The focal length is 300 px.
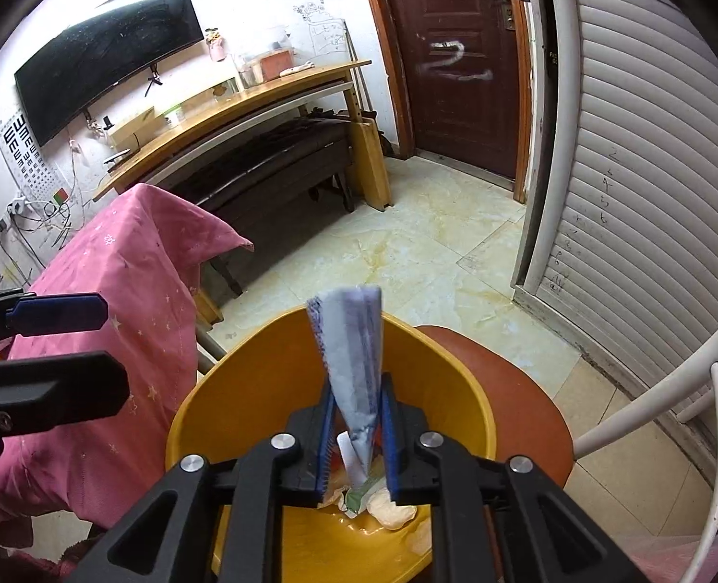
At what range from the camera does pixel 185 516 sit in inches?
1.65

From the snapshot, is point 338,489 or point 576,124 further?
point 576,124

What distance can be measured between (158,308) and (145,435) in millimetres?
136

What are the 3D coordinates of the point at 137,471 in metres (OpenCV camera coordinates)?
(-0.140, 0.110, 0.119)

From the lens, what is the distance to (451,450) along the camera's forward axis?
0.227ft

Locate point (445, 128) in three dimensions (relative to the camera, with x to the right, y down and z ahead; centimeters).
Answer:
(50.5, -96.0, 148.8)

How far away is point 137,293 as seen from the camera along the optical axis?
215 mm

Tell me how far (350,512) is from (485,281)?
938 millimetres

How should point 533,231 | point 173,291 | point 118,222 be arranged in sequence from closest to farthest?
point 118,222
point 173,291
point 533,231

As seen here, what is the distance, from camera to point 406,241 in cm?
125.1

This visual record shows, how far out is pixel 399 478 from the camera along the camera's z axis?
0.212ft

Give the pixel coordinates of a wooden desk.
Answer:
(239, 110)

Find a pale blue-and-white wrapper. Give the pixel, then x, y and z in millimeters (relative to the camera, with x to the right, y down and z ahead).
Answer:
(354, 350), at (-2, 21, 105)

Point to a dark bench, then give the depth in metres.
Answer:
(268, 163), 1.003 metres

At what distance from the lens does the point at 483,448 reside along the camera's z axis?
146mm

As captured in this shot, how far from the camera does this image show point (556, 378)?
2.386 feet

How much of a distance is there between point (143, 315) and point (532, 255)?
34.99 inches

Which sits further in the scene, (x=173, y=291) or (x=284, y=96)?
(x=284, y=96)

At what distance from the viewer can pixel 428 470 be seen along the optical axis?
0.067m

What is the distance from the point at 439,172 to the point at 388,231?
638mm
